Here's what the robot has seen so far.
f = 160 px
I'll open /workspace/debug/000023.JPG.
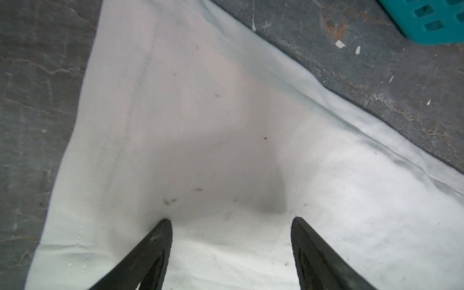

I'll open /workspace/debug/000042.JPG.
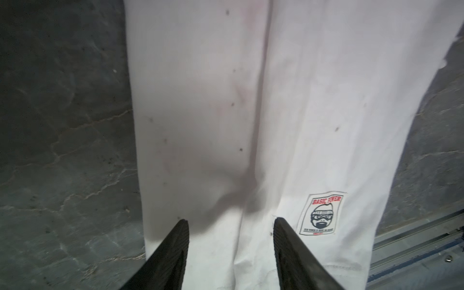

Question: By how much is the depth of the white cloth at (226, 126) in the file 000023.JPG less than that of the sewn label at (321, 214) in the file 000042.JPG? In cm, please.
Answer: 3.2 centimeters

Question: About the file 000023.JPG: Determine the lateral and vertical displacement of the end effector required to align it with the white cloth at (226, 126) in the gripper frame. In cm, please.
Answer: 0.2 centimeters to the left / 5.1 centimeters up

